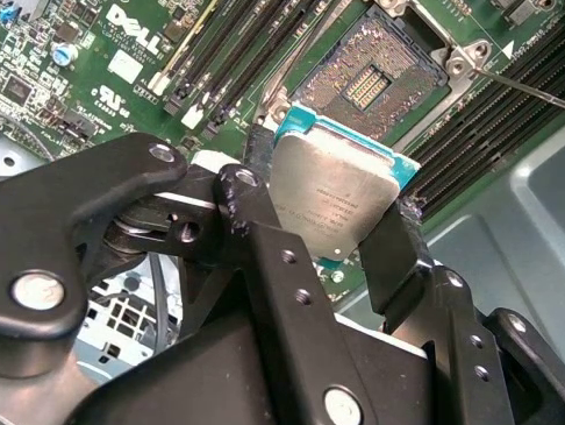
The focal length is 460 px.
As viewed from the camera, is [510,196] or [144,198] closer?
[144,198]

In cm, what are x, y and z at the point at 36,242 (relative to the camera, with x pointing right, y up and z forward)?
(-3.6, -0.4, 6.8)

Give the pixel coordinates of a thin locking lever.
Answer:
(534,92)

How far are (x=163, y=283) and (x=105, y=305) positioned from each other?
5.6 centimetres

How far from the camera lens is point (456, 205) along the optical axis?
0.846 feet

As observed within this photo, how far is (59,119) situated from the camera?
9.37 inches

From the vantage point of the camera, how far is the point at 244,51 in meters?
0.211

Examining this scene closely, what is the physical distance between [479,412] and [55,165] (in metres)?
0.086

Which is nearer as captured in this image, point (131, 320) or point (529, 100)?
point (529, 100)

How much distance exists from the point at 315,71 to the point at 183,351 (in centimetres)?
17.6

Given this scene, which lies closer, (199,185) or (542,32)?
(199,185)

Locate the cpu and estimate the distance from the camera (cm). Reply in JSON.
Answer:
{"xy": [333, 182], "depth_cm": 14.0}

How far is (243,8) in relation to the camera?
202 mm

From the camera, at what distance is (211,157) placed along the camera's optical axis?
127mm

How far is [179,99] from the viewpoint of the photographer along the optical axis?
218 millimetres

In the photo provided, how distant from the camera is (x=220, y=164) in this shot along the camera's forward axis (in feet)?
0.408

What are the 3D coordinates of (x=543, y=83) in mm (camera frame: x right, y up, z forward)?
(127, 63, 218)

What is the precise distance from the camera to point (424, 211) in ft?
0.848
